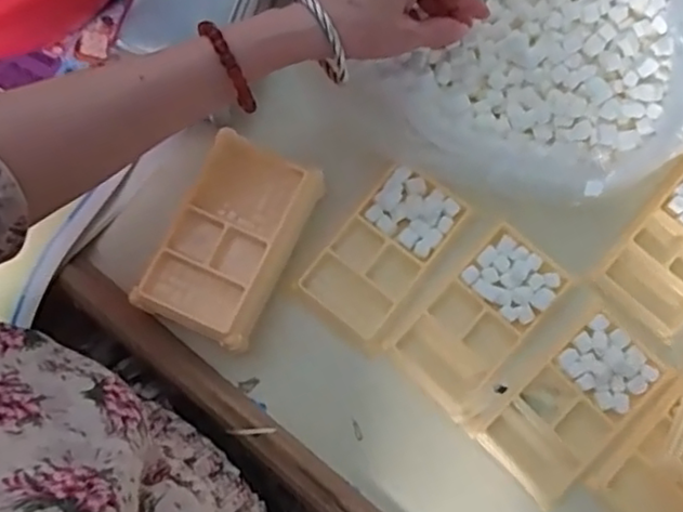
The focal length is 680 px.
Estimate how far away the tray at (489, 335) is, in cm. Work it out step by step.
Endpoints: (543, 253), (421, 387)
Actual size ≈ 13.3 cm
Size in the image = √((543 − 421)² + (387 − 253)²) = 181 px
Depth = focal length × actual size / size in the image = 680 × 13.3 / 181 = 50.0 cm
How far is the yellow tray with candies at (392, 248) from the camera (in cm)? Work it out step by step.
Endpoints: (433, 181), (328, 321)
Actual size ≈ 13.1 cm
Size in the image = √((433 − 328)² + (321 − 181)²) = 175 px
Depth = focal length × actual size / size in the image = 680 × 13.1 / 175 = 50.9 cm
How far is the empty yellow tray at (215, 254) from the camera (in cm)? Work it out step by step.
Endpoints: (271, 151), (184, 328)
Actual size ≈ 14.0 cm
Size in the image = √((271 − 184)² + (328 − 151)²) = 197 px
Depth = focal length × actual size / size in the image = 680 × 14.0 / 197 = 48.3 cm
